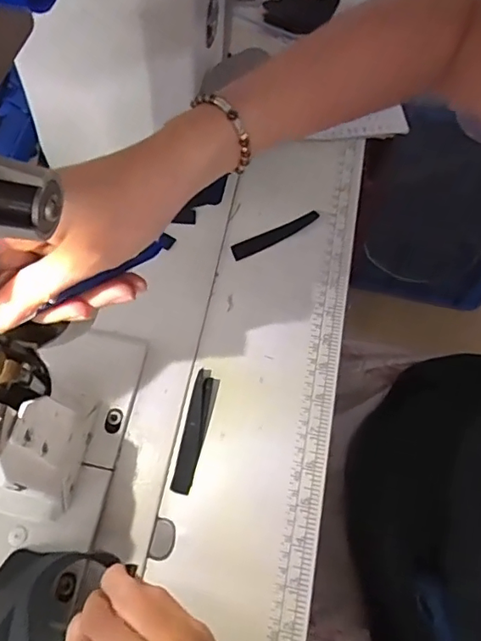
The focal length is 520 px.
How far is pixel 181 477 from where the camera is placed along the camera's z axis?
0.399 meters

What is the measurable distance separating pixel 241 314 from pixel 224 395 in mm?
71

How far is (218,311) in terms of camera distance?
45.1 centimetres

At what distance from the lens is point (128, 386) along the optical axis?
41.7 cm

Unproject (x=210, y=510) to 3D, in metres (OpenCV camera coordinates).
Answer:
(-0.022, 0.137, 0.390)

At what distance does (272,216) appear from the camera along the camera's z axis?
1.581 ft

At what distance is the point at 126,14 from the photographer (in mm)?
309

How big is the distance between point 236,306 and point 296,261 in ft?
0.216

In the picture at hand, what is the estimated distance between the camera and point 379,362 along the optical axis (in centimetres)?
60.8

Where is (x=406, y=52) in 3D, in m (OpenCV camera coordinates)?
(0.101, -0.163, 0.308)

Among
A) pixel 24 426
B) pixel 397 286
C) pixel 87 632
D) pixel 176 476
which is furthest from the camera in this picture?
pixel 397 286

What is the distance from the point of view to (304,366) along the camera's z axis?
42.5cm

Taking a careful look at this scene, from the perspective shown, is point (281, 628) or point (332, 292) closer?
point (281, 628)

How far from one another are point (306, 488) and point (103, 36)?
0.340 metres

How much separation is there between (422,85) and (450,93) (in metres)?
0.025

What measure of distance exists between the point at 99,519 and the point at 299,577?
0.475 ft

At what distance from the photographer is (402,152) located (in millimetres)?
707

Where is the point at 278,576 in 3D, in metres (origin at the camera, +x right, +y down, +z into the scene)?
(0.026, 0.174, 0.373)

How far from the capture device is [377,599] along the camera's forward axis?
1.504ft

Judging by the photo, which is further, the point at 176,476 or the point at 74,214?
the point at 176,476

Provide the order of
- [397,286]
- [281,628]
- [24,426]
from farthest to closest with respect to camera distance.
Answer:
1. [397,286]
2. [281,628]
3. [24,426]

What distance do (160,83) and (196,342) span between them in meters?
0.204

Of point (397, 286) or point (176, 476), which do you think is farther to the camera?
point (397, 286)
